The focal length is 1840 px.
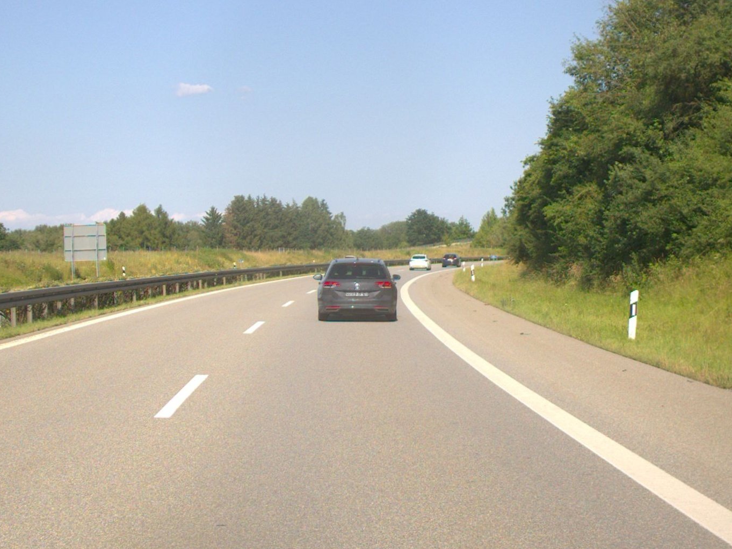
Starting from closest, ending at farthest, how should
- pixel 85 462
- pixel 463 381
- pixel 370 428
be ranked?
pixel 85 462
pixel 370 428
pixel 463 381

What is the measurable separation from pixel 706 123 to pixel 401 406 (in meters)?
41.3

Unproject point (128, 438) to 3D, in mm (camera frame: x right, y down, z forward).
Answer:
(-1916, 1316, 14803)

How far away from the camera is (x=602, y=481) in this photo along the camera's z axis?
490 inches

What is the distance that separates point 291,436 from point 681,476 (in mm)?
3653

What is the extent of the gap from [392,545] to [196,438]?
5.57 metres

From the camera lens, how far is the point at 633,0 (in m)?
69.7

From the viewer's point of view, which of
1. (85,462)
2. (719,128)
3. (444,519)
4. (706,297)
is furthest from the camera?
(719,128)

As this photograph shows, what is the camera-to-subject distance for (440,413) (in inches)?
692

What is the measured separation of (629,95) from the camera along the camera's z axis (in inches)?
2709

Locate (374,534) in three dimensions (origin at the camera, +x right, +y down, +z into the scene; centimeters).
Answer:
(5, 141, 1007)

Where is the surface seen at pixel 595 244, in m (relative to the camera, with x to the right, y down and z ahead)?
(8.67, -1.11, 69.66)

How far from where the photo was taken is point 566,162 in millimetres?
76073

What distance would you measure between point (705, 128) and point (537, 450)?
43.9m

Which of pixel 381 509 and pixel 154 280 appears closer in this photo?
pixel 381 509

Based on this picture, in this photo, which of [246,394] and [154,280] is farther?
[154,280]

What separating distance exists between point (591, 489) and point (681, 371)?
12.6 meters

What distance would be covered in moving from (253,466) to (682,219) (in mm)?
39719

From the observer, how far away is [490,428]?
15918mm

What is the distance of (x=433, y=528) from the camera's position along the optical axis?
402 inches

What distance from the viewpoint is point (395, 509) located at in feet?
35.9

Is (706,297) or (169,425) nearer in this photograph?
(169,425)

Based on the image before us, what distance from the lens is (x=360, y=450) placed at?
14109 mm
